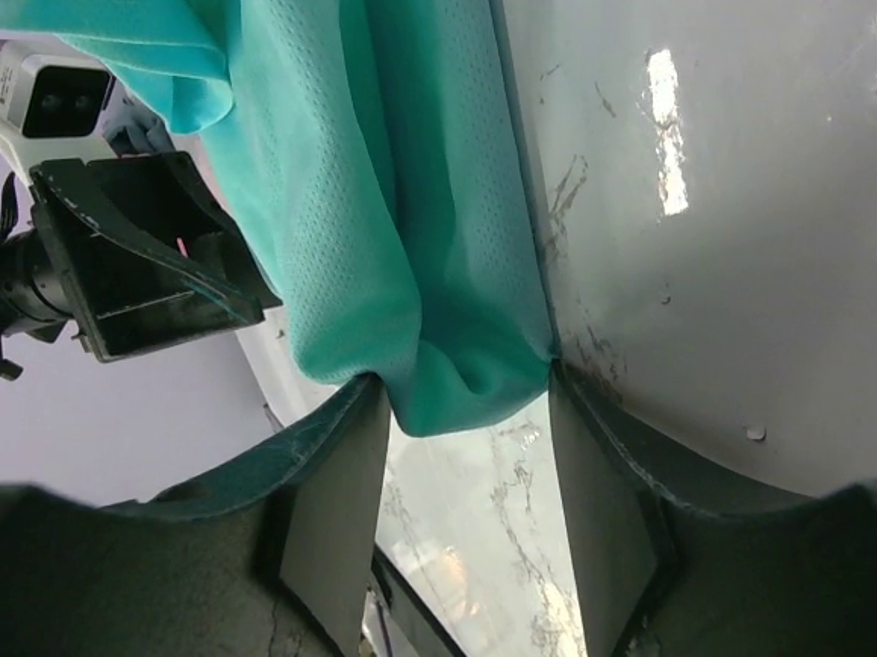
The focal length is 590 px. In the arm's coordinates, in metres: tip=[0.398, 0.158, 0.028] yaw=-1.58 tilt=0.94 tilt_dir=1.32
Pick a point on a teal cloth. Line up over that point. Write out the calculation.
Teal cloth: pixel (326, 58)
Going straight down, the gripper lands at: (469, 377)
Offset right in the image ≈ -0.032 m
Offset up in the image ≈ 0.073 m
Image right, in the arm's axes = (cos(yaw), sin(yaw)) = (cos(-1.58), sin(-1.58)) = (-0.009, -1.000)
Image up, in the arm's axes = (-sin(yaw), cos(yaw)) = (1.000, -0.009)
Move = offset right × image right + offset up × image up = -0.032 × (-0.009, -1.000) + 0.073 × (1.000, -0.009) = (0.073, 0.031) m
New position = tip + move = (0.398, 0.158) + (0.073, 0.031) = (0.471, 0.189) m
Distance to move = √(0.073² + 0.031²) = 0.079 m
Lined up before the move (within 0.02 m)? 0.079 ≥ 0.02, so no
